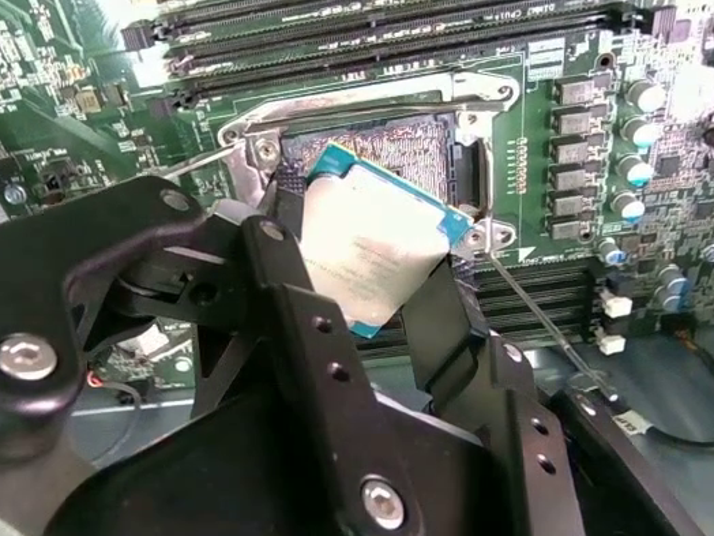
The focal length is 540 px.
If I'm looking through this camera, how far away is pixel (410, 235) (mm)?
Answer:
147
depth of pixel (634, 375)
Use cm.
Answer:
23.1
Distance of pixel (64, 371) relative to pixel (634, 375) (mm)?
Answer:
229
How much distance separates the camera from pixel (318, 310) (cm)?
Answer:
8.8
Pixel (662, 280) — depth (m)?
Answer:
0.226
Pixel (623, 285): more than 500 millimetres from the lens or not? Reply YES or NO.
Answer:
NO
